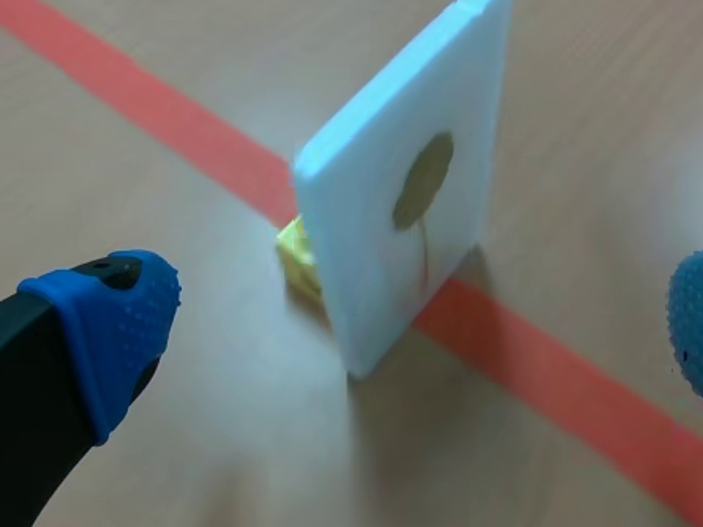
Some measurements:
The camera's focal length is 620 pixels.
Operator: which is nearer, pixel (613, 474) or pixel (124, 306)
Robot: pixel (124, 306)
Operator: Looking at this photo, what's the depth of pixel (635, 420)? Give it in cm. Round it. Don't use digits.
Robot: fifteen centimetres
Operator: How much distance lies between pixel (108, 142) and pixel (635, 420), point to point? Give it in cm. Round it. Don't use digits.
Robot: seventeen centimetres
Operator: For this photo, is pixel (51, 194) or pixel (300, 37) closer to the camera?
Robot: pixel (51, 194)
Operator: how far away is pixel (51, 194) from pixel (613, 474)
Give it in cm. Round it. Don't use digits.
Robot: seventeen centimetres
